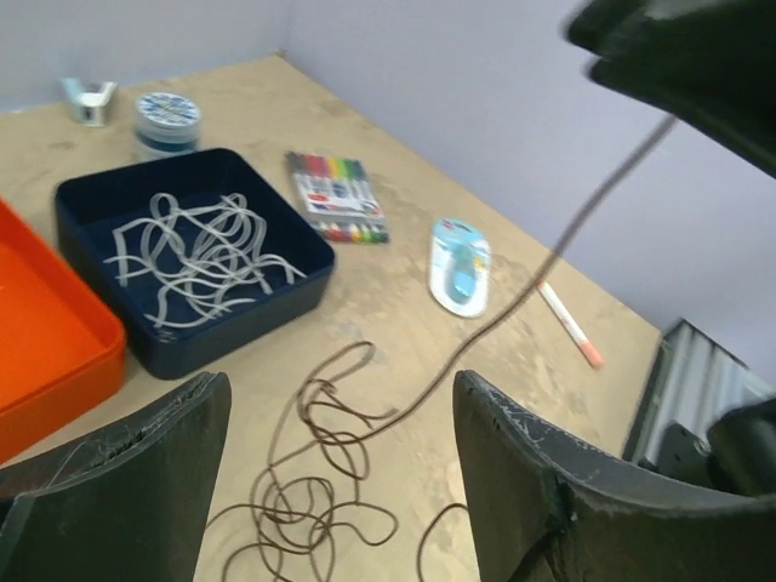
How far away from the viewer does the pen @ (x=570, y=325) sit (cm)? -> The range from the camera to the pen @ (x=570, y=325) is 61.6 cm.
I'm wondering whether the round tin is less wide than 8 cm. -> Yes.
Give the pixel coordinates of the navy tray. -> (x=87, y=201)
